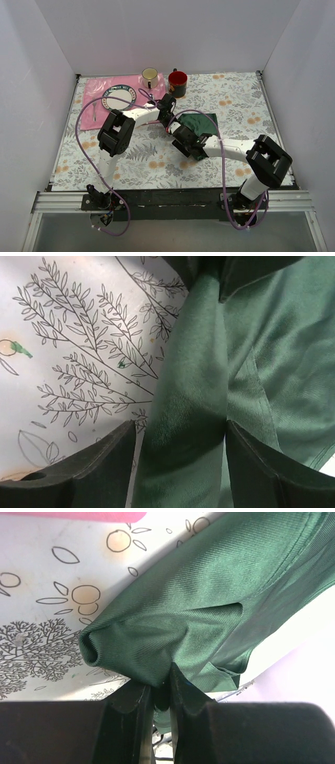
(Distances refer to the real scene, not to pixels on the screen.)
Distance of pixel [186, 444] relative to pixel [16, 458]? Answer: approximately 0.093 metres
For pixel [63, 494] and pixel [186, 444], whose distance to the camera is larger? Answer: pixel [186, 444]
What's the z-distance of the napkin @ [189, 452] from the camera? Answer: approximately 0.142 metres
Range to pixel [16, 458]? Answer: approximately 0.149 metres
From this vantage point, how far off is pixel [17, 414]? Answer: approximately 0.143 metres
